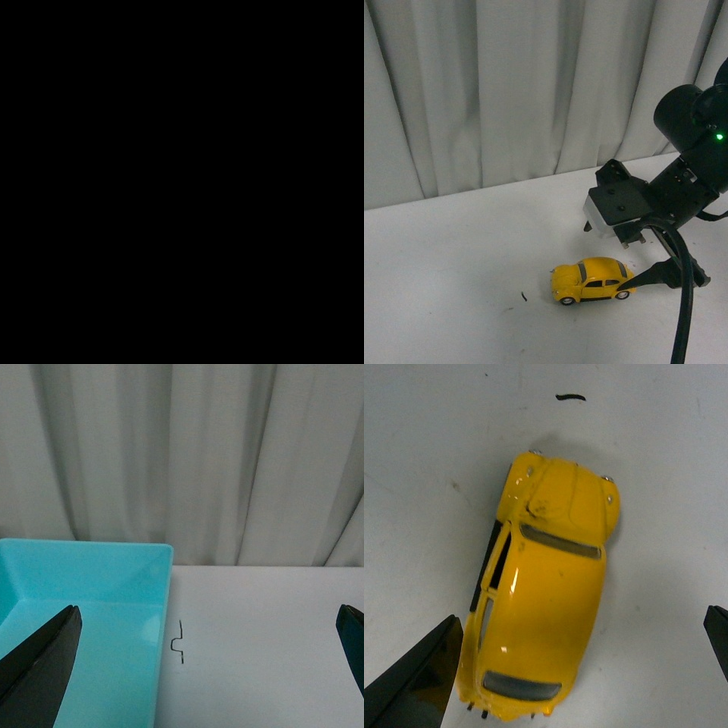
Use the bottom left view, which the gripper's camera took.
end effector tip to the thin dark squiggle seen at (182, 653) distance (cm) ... 32
